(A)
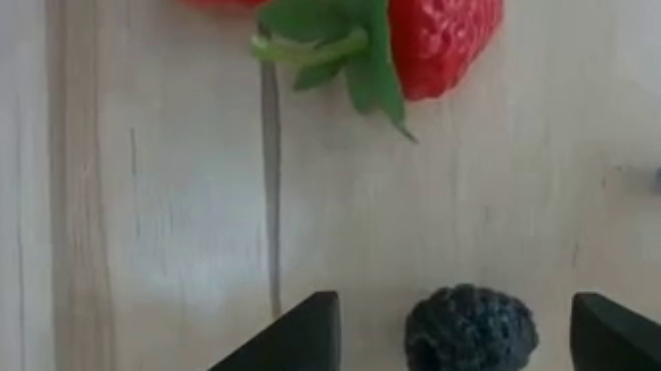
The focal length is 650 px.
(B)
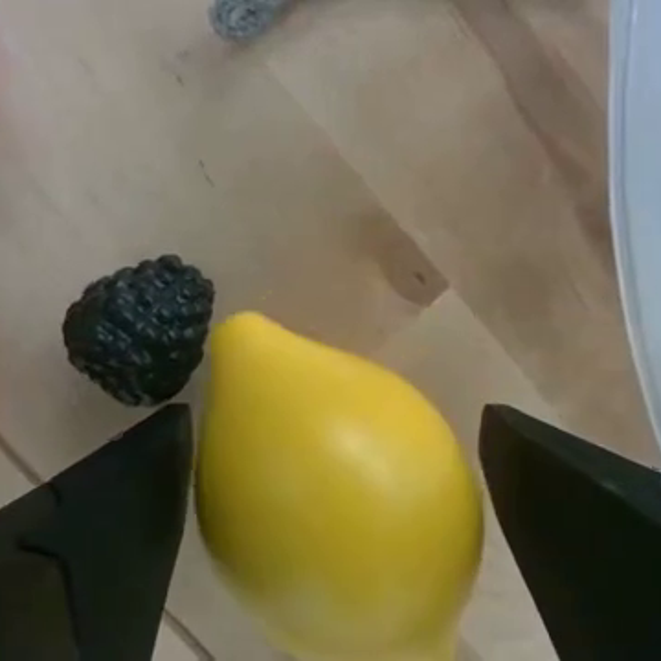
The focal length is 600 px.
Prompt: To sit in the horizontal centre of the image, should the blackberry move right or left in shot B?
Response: Right.

